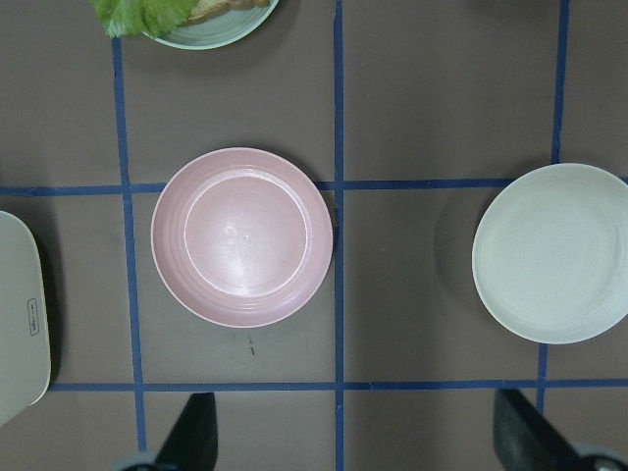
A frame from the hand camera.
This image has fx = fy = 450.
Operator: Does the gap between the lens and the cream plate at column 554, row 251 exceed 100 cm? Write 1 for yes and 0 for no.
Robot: 0
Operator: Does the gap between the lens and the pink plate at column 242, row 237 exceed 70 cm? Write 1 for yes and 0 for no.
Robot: 0
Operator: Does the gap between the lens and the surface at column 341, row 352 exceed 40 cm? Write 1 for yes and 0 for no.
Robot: 1
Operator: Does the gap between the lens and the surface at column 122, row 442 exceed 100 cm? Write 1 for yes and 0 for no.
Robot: 0
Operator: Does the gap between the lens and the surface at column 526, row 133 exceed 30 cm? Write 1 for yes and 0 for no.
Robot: 1
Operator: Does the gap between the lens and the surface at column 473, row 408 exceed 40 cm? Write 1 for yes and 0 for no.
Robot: 1
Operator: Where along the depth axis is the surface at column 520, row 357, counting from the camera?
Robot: About 54.2 cm
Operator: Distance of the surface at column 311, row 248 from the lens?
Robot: About 52.5 cm
